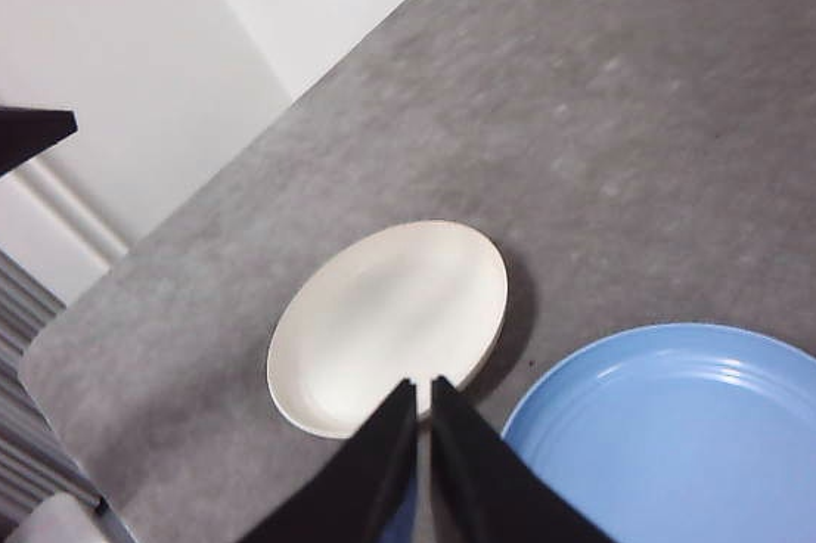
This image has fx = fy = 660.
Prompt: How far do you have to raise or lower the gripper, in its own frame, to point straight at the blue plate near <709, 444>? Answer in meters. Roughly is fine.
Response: Down: 0.16 meters

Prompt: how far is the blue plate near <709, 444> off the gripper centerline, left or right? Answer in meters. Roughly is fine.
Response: Right: 0.16 meters

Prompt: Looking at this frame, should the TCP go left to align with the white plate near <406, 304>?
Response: Yes

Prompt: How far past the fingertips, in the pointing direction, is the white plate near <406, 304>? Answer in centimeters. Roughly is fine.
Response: 37 centimeters

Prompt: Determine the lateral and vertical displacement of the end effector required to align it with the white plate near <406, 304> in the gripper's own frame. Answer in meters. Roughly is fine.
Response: Left: 0.01 meters; down: 0.17 meters

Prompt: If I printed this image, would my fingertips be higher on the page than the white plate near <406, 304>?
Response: No

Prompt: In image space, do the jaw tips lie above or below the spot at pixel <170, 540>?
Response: Above

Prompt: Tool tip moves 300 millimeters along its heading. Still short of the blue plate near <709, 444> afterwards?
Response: No

